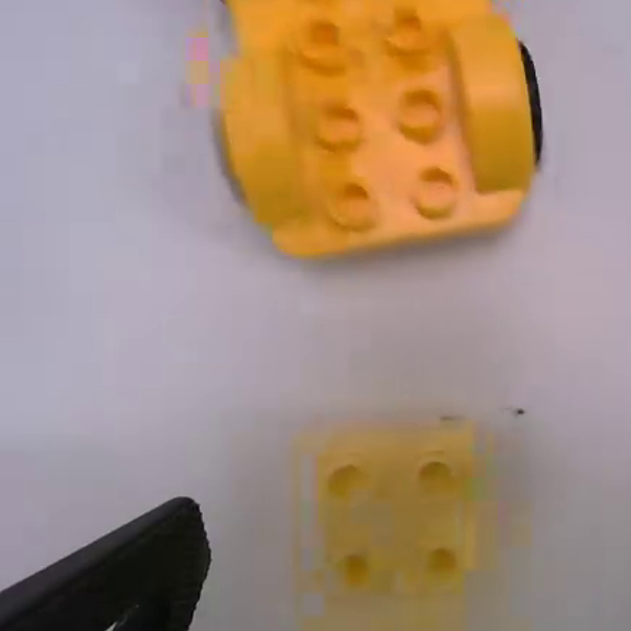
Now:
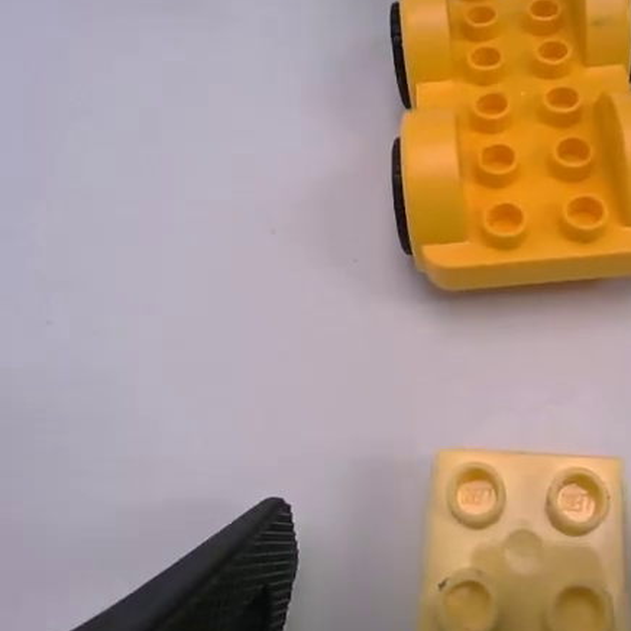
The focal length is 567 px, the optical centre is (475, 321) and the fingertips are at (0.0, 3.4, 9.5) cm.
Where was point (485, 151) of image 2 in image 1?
[322, 111]
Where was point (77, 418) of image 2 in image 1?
out of view
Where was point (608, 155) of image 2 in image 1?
[457, 108]
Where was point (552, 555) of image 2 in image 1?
[416, 524]
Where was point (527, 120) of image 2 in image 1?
[369, 54]
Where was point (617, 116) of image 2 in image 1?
[461, 67]
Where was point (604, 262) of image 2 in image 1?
[461, 232]
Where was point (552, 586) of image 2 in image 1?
[419, 551]
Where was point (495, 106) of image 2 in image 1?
[331, 39]
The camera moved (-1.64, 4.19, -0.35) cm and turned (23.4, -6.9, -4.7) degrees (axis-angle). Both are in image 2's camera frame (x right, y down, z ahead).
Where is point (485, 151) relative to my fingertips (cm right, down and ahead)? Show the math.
In image 1: (322, 111)
Lens distortion: small
Without the rotation = (322, 111) rotated by (-23.4, 6.9, 4.7) degrees = (408, 345)
Parallax in y = 345 - 151 = 194 px
Pixels from centre = 345 - 321 = 24 px
Depth = (focal length × move down - pixels from centre × move ahead) / parallax = (567 × 4.19 - 24 × (-0.35)) / 194 = (2375.73 - (-8.4)) / 194 = 2384.13 / 194 = 12.3 cm
Right of the camera = (x - centre x) × depth / focal length = (485 - 475) × 12.3 / 567 = 0.2 cm
Down from the camera = (y - centre y) × depth / focal length = (151 - 321) × 12.3 / 567 = -3.7 cm
Offset = (right, down, depth) - fingertips = (0.2, -3.7, 12.3) - (0.0, 3.4, 9.5) = (0.2, -7.1, 2.8) cm
Between the fingers? no
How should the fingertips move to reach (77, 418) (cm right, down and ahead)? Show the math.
In image 1: out of view, so can't triangulate
Estimated depth ≈ 12.5 cm
Right of the camera = (x - centre x) × depth / focal length = (77 - 475) × 12.5 / 567 = -8.8 cm
Down from the camera = (y - centre y) × depth / focal length = (418 - 321) × 12.5 / 567 = 2.1 cm
Offset = (right, down, depth) - fingertips = (-8.8, 2.1, 12.5) - (0.0, 3.4, 9.5) = (-8.8, -1.3, 3.0) cm
Between the fingers? no
